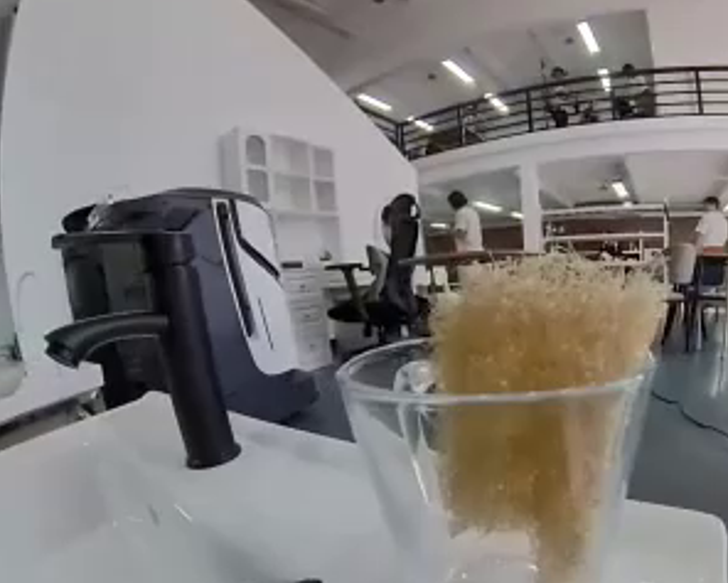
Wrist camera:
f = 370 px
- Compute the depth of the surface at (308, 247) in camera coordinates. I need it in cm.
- Approx. 347.0 centimetres.
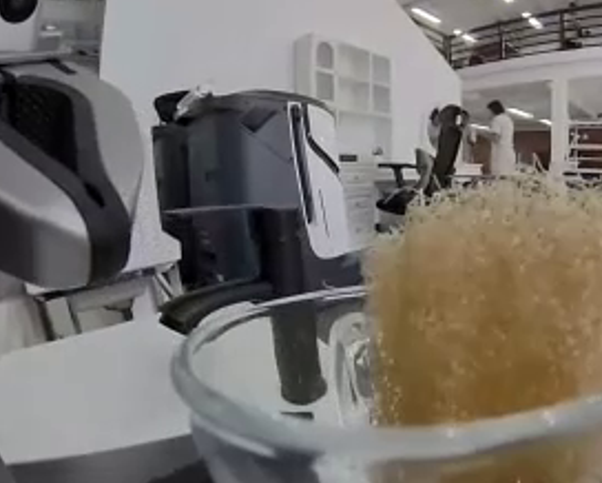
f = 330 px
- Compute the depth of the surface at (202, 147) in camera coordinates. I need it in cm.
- Approx. 164.3 centimetres.
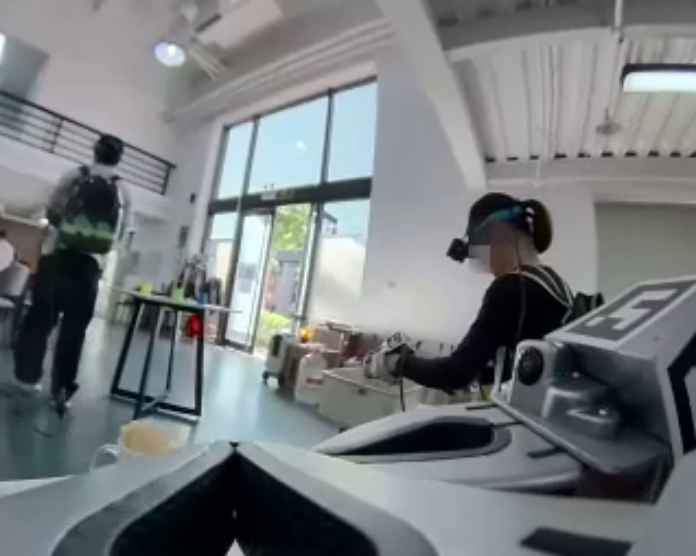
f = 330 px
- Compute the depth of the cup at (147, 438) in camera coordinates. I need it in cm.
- Approx. 39.1 centimetres.
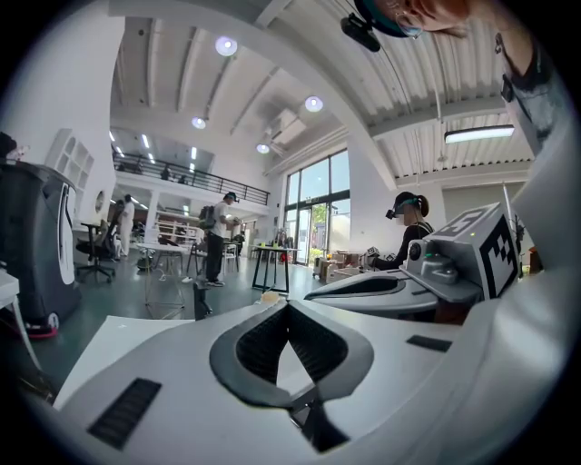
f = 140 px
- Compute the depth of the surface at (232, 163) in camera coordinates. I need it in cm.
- Approx. 635.5 centimetres.
